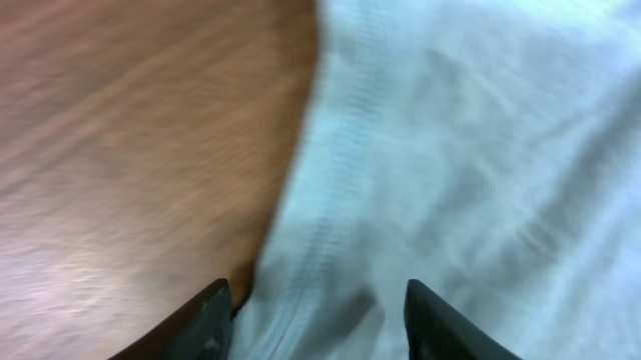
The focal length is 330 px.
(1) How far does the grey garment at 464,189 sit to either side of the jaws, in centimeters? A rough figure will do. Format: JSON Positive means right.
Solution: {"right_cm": 5}
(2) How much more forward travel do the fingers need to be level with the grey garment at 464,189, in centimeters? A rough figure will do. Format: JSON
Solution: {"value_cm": 3}
